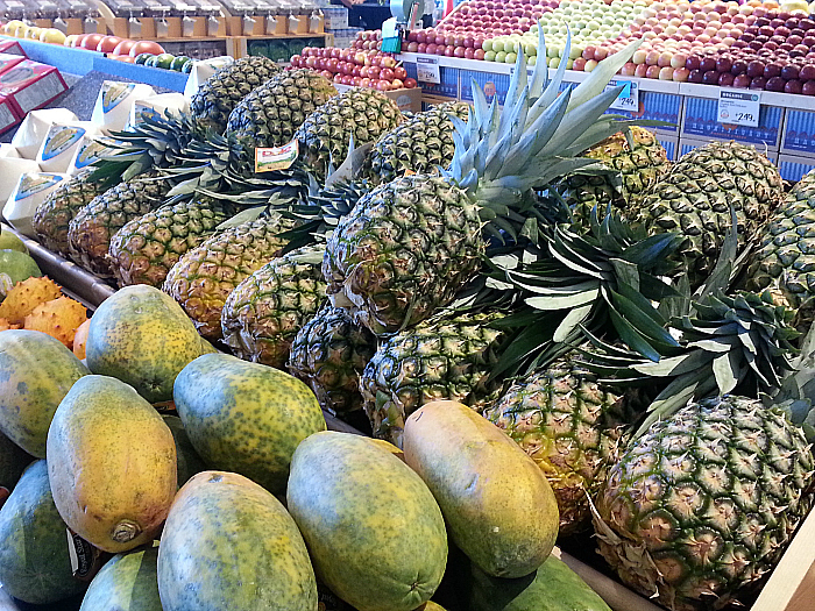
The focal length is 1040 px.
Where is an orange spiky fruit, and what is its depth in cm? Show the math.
Location: (57, 319)
Opposite edges: (26, 320), (86, 317)
Size in the image = sqrt((86 - 26)**2 + (320 - 317)**2) = 60 px
Real size ~ 8.1 cm
Distance = focal length * real size / size in the image = 1040 * 8.1 / 60 = 140.4 cm
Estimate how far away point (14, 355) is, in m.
1.011
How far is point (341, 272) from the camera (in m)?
1.102
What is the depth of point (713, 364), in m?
0.990
